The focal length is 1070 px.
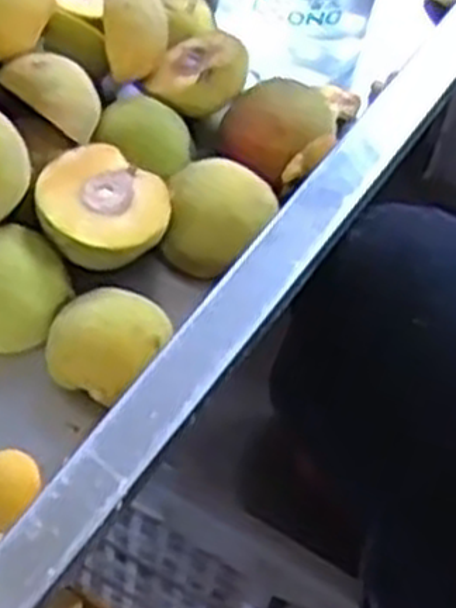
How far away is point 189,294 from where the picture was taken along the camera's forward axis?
1.824ft

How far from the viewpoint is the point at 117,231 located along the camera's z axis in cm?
50.4

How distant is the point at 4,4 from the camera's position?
0.522m

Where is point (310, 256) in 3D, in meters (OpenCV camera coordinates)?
(0.037, -0.022, 0.488)

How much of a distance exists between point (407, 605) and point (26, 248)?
0.799 ft

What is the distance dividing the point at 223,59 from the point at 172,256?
11.3cm

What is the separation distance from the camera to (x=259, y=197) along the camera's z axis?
1.780ft

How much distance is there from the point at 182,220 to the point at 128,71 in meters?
0.096

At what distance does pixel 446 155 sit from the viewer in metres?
1.061

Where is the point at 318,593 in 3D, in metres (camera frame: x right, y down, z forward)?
(0.050, 0.159, 0.609)

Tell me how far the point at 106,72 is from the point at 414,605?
12.27 inches

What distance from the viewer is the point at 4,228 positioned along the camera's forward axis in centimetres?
50.7

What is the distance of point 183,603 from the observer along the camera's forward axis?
28.80 inches

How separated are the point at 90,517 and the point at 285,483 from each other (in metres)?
0.567

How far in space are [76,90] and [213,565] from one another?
29.7cm

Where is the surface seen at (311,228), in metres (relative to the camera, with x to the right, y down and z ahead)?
(0.039, -0.035, 0.495)

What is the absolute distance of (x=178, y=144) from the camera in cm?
56.2

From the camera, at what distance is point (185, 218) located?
0.534 meters
